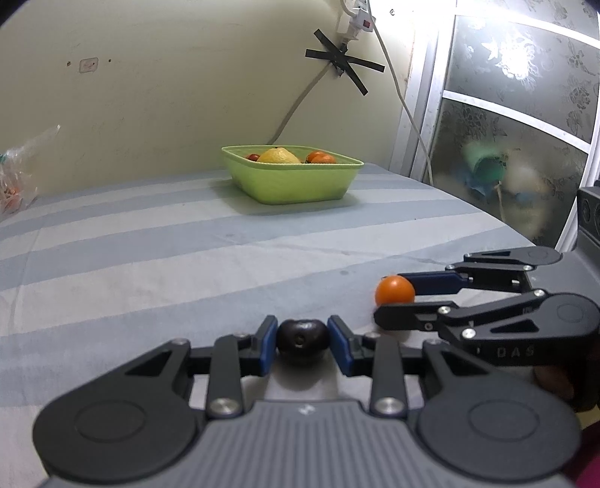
Check if the yellow fruit at 279,156 is closer to camera than point 336,135. yes
Check if the dark purple fruit at 302,341 is closer to camera than the tomato at 395,290. yes
Check if point 361,199 is closer to camera than point 91,323. no
Check if the green basket at 296,184 is closer to camera than point 115,168. yes
Check if point 519,169 is closer to camera than point 393,223. no
